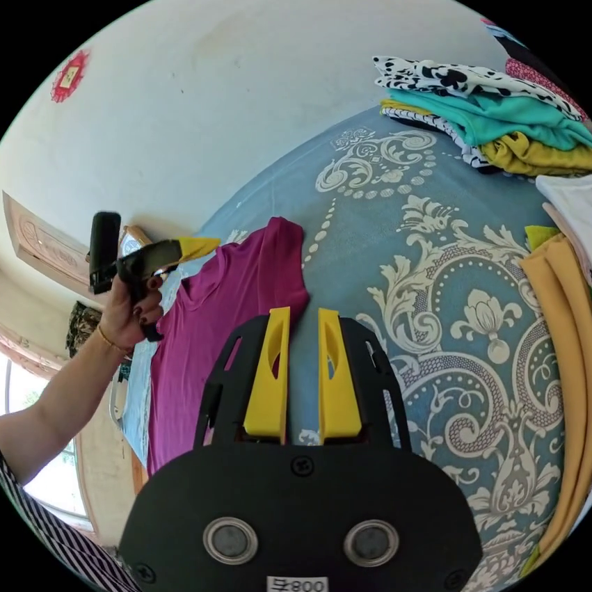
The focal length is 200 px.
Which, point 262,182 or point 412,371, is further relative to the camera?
point 262,182

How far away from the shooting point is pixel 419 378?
0.410 feet

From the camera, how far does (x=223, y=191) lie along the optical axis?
0.697m

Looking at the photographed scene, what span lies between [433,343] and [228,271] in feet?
1.291

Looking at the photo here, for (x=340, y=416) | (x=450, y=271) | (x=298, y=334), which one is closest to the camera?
(x=340, y=416)

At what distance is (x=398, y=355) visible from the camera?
144 mm

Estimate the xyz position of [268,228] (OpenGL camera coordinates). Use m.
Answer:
(-0.044, 0.109, -0.305)

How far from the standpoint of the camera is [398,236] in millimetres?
193

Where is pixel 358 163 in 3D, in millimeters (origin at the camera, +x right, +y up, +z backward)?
(111, 243, -305)

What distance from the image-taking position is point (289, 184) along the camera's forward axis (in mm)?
429

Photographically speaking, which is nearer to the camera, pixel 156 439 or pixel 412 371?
pixel 412 371

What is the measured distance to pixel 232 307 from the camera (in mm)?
342

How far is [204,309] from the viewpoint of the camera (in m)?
0.419

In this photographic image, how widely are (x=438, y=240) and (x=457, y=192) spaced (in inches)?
3.27

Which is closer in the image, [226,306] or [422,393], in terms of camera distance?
[422,393]

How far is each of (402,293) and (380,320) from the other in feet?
0.107

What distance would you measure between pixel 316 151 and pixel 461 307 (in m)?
0.505

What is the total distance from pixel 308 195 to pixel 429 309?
0.304 meters

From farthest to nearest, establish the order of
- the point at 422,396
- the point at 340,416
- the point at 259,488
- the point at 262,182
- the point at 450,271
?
1. the point at 262,182
2. the point at 450,271
3. the point at 422,396
4. the point at 340,416
5. the point at 259,488

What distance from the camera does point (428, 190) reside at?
191mm

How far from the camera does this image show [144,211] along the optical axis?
721mm

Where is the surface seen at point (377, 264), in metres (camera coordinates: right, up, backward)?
(0.085, 0.035, -0.195)
